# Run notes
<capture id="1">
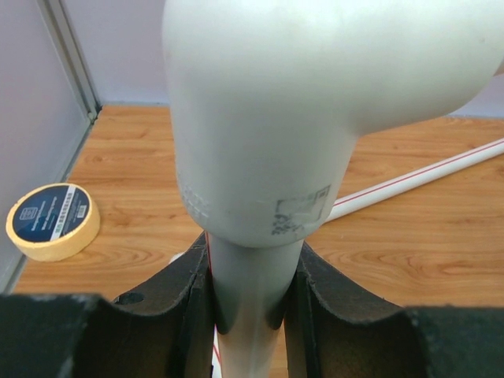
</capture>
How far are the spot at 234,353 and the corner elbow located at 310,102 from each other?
4.2 in.
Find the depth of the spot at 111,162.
22.3 in.
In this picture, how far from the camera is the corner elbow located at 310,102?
1.9 in.
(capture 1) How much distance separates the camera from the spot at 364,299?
3.0 in.
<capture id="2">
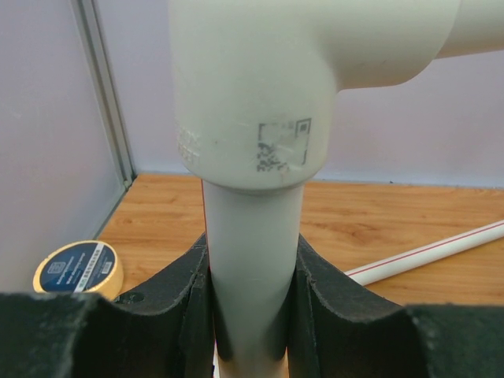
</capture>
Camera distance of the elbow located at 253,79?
2.3 in.
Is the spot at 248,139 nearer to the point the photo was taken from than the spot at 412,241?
Yes.
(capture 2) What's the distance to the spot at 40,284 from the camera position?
17.0 in.
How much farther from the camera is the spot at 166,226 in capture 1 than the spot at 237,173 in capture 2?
16.5 in.
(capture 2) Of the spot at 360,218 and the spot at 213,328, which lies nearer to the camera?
The spot at 213,328.
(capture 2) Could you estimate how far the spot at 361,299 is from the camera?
3.0 in.
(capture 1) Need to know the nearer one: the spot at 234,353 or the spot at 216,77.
The spot at 216,77.
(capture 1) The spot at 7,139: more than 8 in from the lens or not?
Yes.
